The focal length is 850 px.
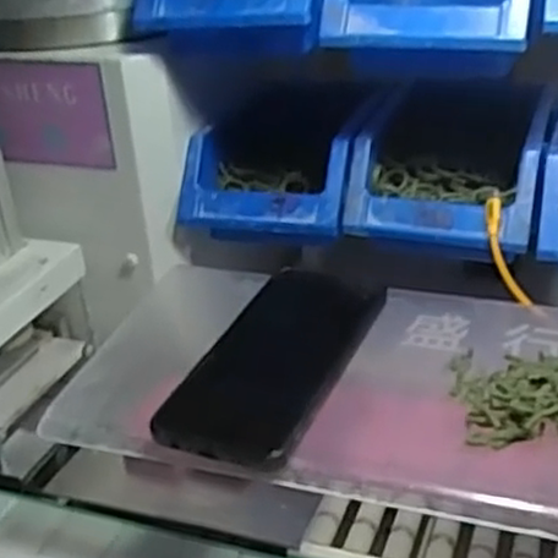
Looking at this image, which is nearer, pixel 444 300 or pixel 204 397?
pixel 204 397

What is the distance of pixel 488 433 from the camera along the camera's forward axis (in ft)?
1.355

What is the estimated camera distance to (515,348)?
0.476 meters

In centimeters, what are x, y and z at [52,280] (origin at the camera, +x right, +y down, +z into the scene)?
(-15.9, 0.1, 60.2)

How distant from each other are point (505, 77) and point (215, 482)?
0.367 m

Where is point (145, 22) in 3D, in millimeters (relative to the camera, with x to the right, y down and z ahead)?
(-87, -166, 545)

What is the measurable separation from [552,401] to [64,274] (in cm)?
35.6

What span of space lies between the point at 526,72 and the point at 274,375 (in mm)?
327

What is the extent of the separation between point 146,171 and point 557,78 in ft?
1.016

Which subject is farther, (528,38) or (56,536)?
(56,536)

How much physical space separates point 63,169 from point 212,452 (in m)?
0.273

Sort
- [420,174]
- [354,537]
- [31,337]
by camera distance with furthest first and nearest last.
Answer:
[31,337], [420,174], [354,537]

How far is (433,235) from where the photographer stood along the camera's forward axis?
0.534 metres

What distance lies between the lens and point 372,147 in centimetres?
56.4

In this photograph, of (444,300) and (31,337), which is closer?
(444,300)

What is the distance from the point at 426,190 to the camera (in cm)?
56.6

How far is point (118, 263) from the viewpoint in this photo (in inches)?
24.95

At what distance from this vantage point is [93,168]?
59.9 cm

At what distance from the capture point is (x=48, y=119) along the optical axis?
59.7 cm

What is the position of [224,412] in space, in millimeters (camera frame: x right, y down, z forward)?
(-28, 69, 442)

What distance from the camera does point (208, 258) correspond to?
2.138 feet

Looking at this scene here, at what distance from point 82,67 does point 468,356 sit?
12.78 inches

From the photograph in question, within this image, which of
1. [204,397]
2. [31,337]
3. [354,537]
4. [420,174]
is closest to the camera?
[204,397]
